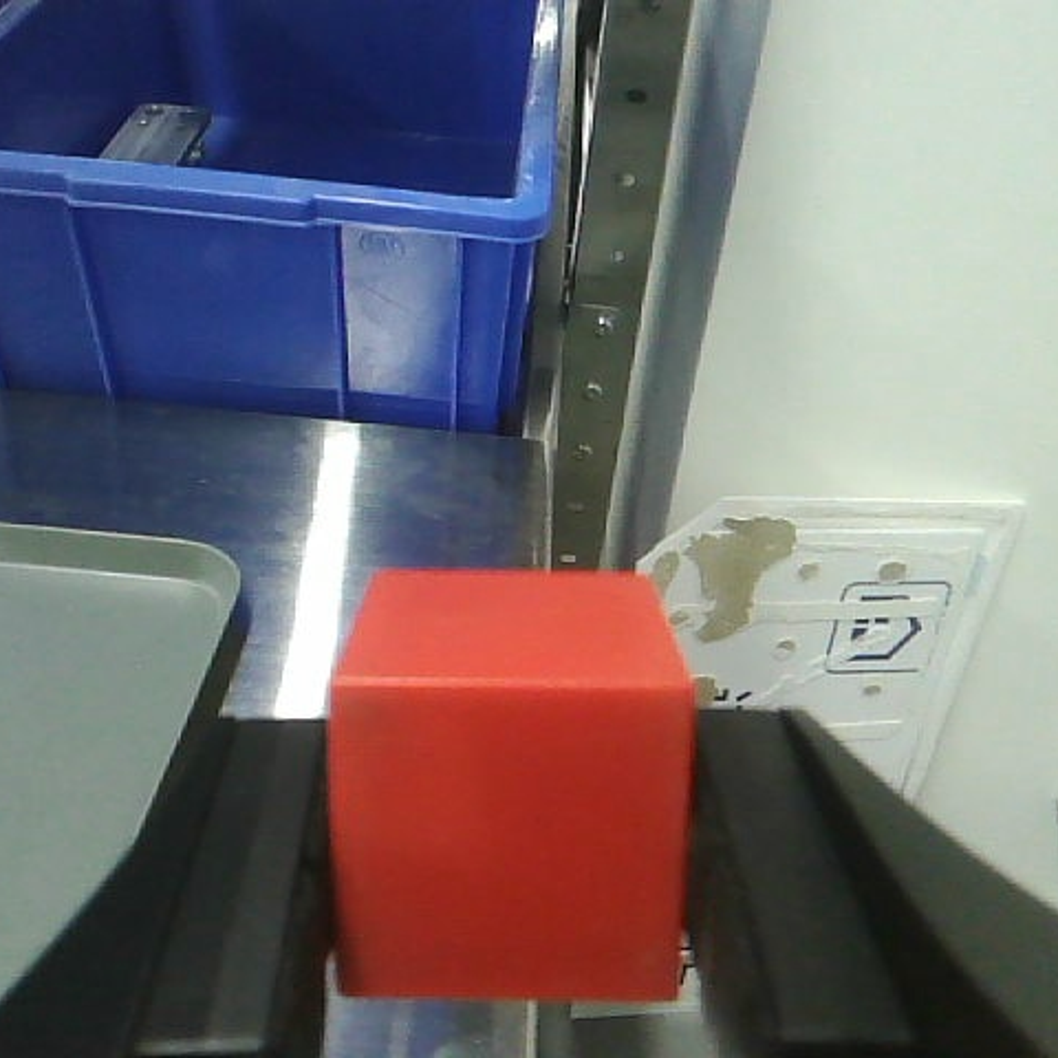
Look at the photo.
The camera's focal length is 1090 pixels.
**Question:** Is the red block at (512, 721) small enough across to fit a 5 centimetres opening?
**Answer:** Yes

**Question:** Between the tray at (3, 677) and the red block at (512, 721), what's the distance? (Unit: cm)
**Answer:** Looks like 38.1 centimetres.

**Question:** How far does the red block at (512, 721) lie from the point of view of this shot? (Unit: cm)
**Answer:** The depth is 9.8 centimetres.

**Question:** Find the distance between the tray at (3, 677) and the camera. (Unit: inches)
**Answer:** Roughly 16.6 inches from the viewpoint.

